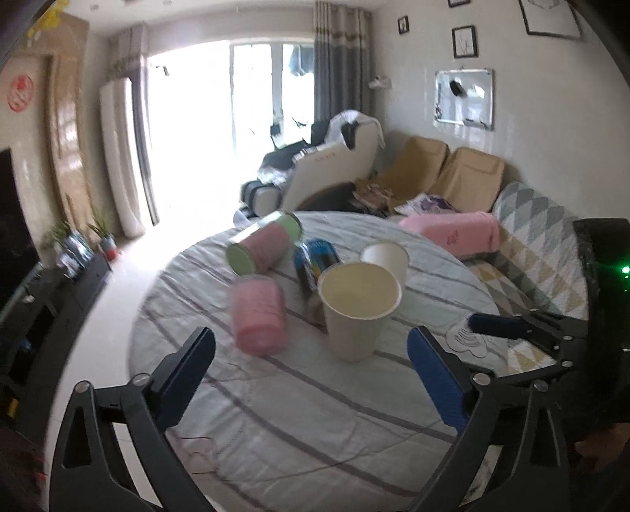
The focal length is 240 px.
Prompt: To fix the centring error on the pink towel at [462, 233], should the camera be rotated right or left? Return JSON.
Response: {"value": "right"}

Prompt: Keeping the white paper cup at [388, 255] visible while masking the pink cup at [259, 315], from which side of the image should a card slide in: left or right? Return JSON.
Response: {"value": "left"}

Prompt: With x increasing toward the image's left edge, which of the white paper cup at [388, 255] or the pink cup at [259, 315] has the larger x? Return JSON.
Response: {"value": "the pink cup"}

